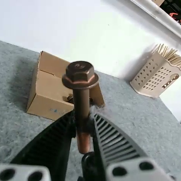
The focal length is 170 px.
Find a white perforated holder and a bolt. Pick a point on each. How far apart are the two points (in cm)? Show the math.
White perforated holder: at (158, 73), depth ≈ 59.4 cm
Bolt: at (81, 102), depth ≈ 10.3 cm
Offset in the image plane ≈ 25.6 cm
Depth offset = 59.4 − 10.3 = 49.1 cm
Straight-line distance = √(offset in the image plane² + depth offset²) = √(25.6² + 49.1²) = 55.4 cm
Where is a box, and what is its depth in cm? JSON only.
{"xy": [43, 107], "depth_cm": 29.9}
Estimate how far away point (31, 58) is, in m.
0.436
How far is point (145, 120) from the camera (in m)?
0.512
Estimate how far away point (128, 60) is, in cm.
60.7
